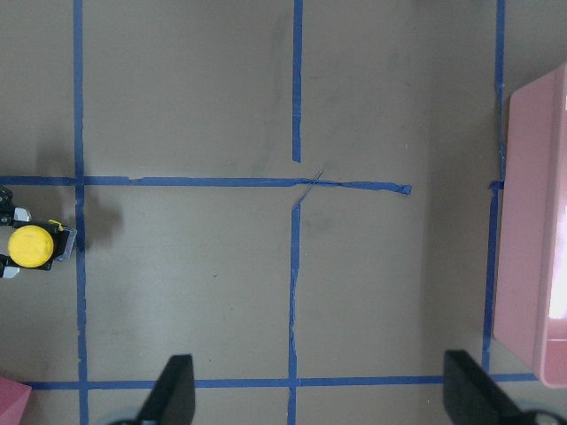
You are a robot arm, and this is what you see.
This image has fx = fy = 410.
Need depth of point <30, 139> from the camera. 454 millimeters
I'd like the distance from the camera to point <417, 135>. 480 millimeters
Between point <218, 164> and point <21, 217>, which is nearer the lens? Point <21, 217>
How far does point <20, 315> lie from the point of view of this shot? 468 millimeters
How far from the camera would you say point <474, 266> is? 496 millimeters
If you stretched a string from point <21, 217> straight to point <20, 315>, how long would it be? 157 millimeters
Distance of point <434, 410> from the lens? 506 millimeters
